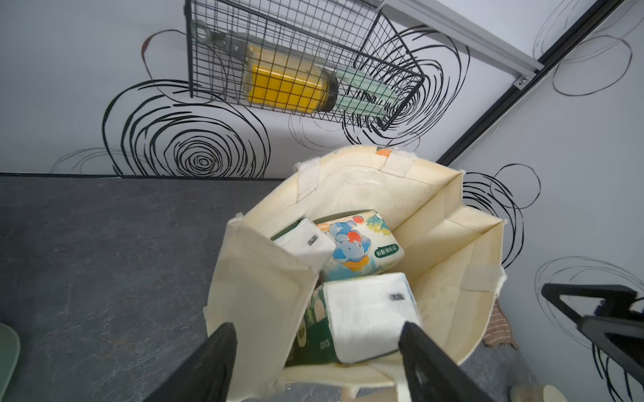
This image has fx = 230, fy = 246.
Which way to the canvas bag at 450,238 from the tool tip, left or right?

right

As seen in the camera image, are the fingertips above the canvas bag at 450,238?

no

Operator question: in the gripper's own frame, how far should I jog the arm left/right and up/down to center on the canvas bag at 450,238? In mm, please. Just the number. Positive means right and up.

(187, -98)

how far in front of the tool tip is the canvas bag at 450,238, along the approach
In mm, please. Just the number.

204

